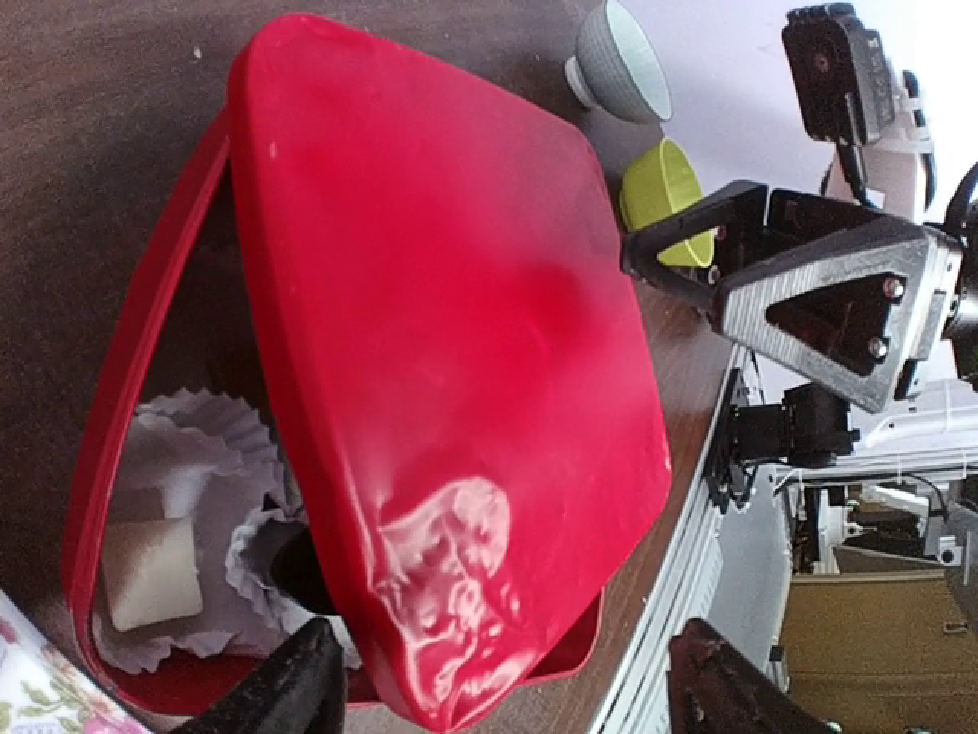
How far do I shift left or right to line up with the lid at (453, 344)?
left by 0.013 meters
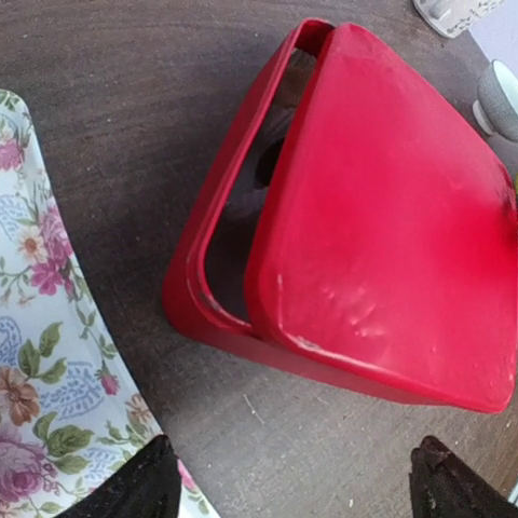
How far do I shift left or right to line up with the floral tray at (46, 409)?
left by 0.102 meters
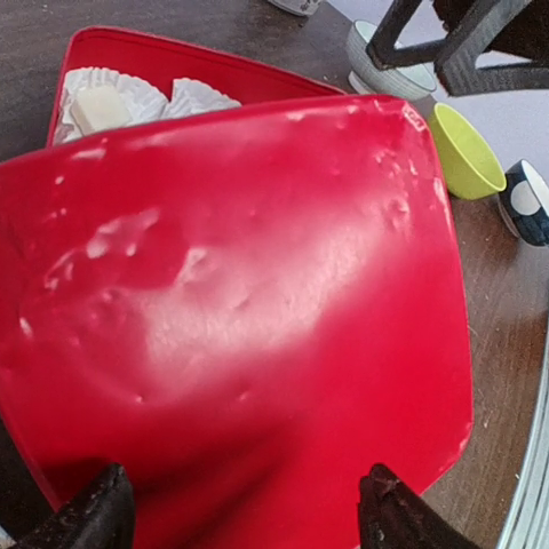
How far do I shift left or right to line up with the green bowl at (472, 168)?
right by 0.209 meters
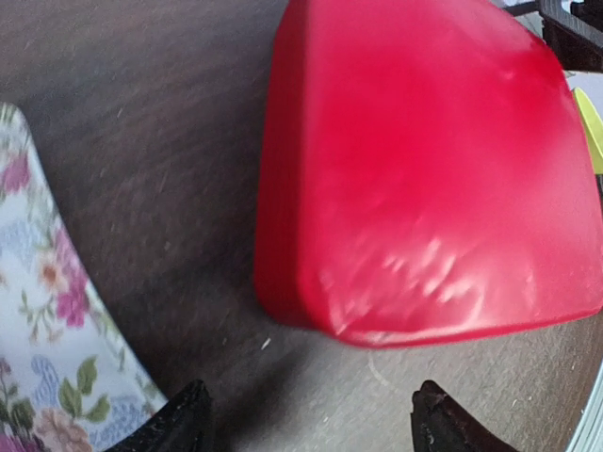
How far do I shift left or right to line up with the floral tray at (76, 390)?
left by 0.088 meters
